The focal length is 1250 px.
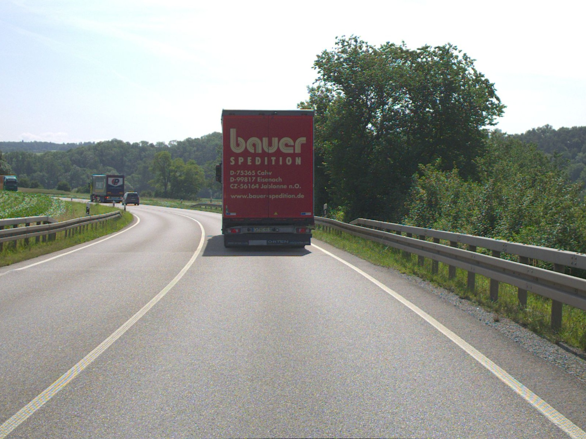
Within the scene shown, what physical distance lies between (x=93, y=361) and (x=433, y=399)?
11.3 feet

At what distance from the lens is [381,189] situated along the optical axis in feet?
197

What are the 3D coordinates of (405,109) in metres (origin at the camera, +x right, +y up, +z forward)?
(5.13, 4.99, 57.28)

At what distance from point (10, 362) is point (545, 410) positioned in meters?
5.02

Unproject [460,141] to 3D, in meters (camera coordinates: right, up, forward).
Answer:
(7.80, 3.63, 58.21)

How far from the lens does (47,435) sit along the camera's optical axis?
7770 millimetres

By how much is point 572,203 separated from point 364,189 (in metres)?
26.0

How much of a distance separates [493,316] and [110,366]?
613 centimetres

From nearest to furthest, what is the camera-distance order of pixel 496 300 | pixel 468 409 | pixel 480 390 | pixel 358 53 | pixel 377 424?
pixel 377 424
pixel 468 409
pixel 480 390
pixel 496 300
pixel 358 53

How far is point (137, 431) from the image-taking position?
7994 mm

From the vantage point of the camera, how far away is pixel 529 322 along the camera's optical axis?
15317 millimetres

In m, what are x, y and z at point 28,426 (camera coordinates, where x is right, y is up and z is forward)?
(-1.71, -1.32, 8.11)

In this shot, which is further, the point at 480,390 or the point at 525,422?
the point at 480,390

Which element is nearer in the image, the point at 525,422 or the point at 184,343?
the point at 525,422

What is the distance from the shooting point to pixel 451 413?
8575 millimetres

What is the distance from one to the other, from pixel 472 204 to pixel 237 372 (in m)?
33.2

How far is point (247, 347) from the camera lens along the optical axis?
12257mm

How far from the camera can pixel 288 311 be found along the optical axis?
52.1 ft

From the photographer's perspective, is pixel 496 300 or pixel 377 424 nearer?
pixel 377 424

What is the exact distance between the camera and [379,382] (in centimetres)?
1003

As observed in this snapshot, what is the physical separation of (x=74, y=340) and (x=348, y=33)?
48230 mm

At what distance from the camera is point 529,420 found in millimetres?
8316

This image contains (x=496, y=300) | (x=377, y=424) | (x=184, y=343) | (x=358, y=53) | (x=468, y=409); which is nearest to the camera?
(x=377, y=424)
